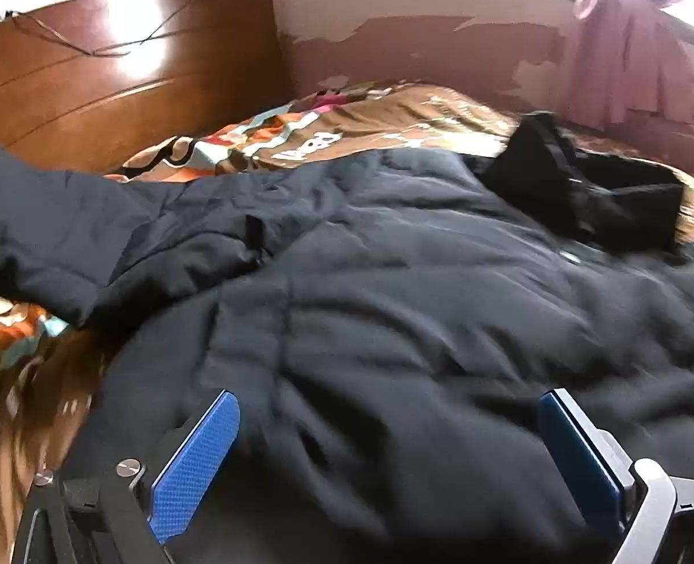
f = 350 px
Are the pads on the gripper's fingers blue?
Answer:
Yes, they are blue.
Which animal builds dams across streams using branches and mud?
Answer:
a beaver
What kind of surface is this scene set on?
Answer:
a bed with a patterned cover
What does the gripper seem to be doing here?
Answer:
It seems to be handling or folding a jacket that is laid out flat.
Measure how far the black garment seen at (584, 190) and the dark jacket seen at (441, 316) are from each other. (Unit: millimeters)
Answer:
From the black garment seen at (584, 190) to the dark jacket seen at (441, 316) it is 234 millimeters.
